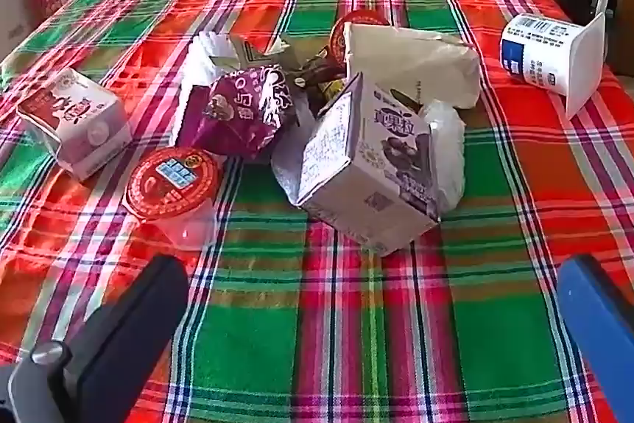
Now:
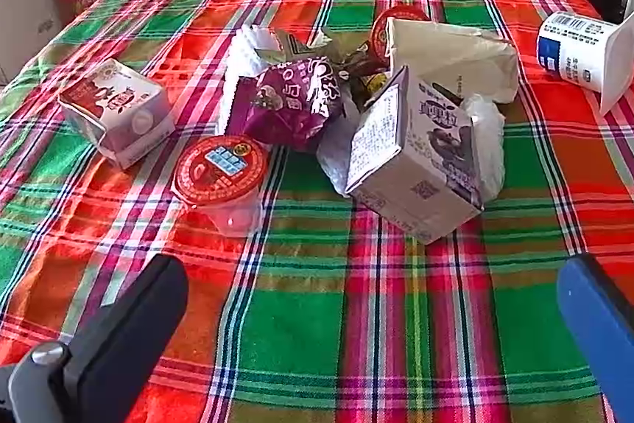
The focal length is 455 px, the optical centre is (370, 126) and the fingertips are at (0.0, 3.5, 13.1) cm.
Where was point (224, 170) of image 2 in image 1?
[175, 183]
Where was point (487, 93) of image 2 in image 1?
[447, 98]
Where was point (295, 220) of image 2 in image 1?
[250, 233]
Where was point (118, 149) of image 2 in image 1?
[75, 160]
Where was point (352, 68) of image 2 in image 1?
[309, 75]
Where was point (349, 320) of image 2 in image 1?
[303, 336]
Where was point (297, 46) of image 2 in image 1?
[253, 53]
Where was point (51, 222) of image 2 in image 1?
[10, 236]
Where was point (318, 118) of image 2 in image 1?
[269, 128]
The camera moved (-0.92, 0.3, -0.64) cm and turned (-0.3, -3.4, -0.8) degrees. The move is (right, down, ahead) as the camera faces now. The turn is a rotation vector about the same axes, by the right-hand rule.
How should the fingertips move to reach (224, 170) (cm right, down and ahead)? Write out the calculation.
Same point in image 1: (175, 183)
Lens distortion: too large to triangulate
Estimated depth ≈ 19.7 cm
Right of the camera ≈ -6.6 cm
Down from the camera ≈ 2.0 cm
From the fingertips = (right, down, depth) - fingertips = (-6.6, 2.0, 19.7) - (0.0, 3.5, 13.1) = (-6.6, -1.5, 6.6) cm
Would closing now pinch that exact spot? no
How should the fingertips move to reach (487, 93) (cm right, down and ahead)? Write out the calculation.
Same point in image 1: (447, 98)
Lens distortion: too large to triangulate
Estimated depth ≈ 28.1 cm
Right of the camera ≈ 7.4 cm
Down from the camera ≈ -2.1 cm
From the fingertips = (right, down, depth) - fingertips = (7.4, -2.1, 28.1) - (0.0, 3.5, 13.1) = (7.4, -5.6, 15.0) cm
Would closing now pinch that exact spot? no
